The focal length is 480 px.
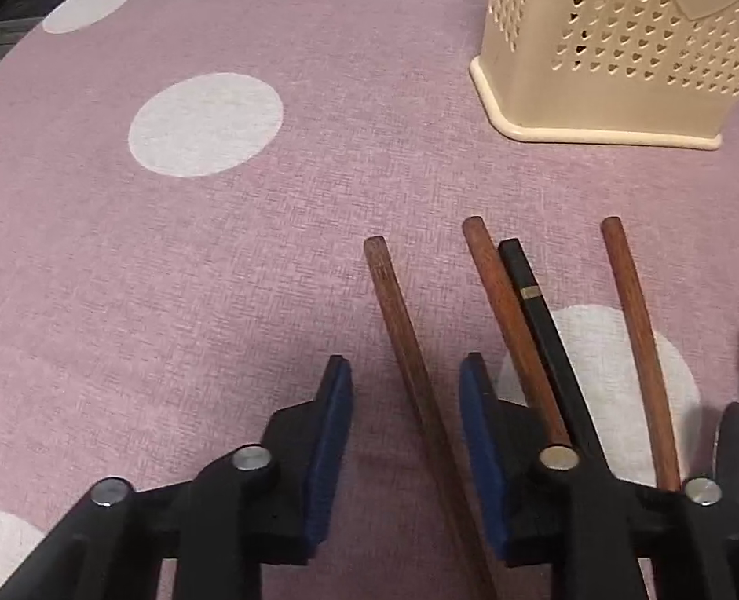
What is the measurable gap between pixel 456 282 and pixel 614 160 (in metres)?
0.100

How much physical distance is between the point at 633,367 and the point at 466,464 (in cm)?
6.3

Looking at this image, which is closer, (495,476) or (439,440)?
(495,476)

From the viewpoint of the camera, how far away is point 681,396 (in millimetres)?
130

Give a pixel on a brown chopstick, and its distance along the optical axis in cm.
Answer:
(390, 291), 14.5 cm

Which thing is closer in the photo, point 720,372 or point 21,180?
point 720,372

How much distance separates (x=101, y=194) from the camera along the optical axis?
0.545ft

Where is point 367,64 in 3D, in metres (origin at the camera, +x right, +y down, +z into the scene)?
(-0.002, -0.111, 0.210)

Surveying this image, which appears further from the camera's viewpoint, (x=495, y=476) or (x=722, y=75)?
(x=722, y=75)

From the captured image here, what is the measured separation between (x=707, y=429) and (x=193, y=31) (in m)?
0.303

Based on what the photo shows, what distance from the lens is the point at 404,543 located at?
11.2 cm

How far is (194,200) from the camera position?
0.541 feet

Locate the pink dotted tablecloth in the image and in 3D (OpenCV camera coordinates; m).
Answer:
(201, 285), at (-0.054, -0.004, 0.148)

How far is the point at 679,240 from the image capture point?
0.162 metres

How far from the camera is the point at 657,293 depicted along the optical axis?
15.0 centimetres

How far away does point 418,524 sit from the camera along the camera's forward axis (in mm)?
114

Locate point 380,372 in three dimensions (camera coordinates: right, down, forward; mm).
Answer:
(3, 21, 135)

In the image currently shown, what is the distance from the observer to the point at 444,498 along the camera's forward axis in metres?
0.118

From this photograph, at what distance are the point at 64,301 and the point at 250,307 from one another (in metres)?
0.069
